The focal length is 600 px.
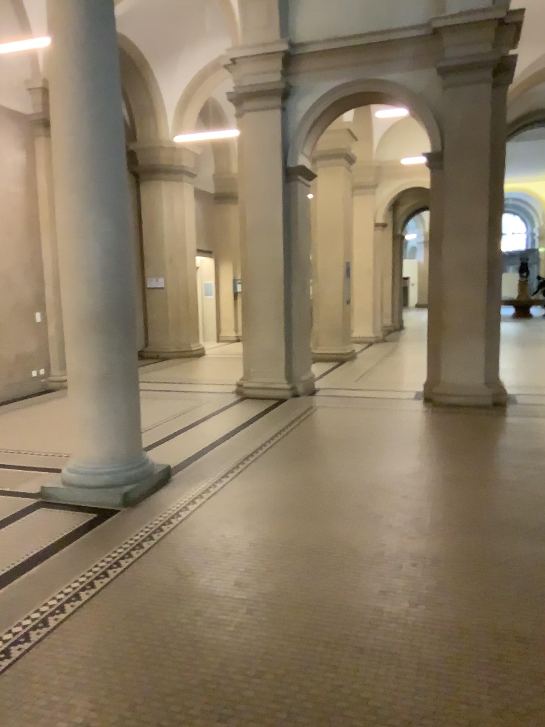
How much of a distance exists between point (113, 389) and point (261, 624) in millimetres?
2263

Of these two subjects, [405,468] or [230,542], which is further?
[405,468]

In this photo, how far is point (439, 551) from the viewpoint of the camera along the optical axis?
3447mm

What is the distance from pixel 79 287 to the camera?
437 cm

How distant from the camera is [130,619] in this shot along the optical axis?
2807 mm

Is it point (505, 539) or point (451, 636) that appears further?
point (505, 539)

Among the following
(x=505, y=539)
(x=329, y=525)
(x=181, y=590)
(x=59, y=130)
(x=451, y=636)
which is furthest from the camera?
(x=59, y=130)

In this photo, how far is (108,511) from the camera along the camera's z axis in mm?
4176

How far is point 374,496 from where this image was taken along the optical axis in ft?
14.2

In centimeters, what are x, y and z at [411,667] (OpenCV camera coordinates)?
(57, 127, 243)

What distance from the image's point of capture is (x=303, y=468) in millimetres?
4973

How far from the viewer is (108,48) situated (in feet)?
13.7

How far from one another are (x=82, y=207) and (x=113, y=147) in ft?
1.59

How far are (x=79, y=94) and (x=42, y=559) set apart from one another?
312 centimetres

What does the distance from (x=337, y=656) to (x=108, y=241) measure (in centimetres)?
313

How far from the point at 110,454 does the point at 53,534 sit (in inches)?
33.4

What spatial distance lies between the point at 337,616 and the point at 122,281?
9.06ft

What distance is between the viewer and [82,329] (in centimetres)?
441

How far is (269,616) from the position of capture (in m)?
2.81

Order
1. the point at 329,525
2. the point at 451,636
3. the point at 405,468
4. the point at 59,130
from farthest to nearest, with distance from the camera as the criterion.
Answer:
the point at 405,468
the point at 59,130
the point at 329,525
the point at 451,636

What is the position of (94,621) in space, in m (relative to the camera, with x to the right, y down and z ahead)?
(-0.83, 1.24, 2.79)

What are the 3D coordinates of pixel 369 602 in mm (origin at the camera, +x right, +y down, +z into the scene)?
(478, 1206, 2916)

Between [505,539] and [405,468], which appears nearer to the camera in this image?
[505,539]
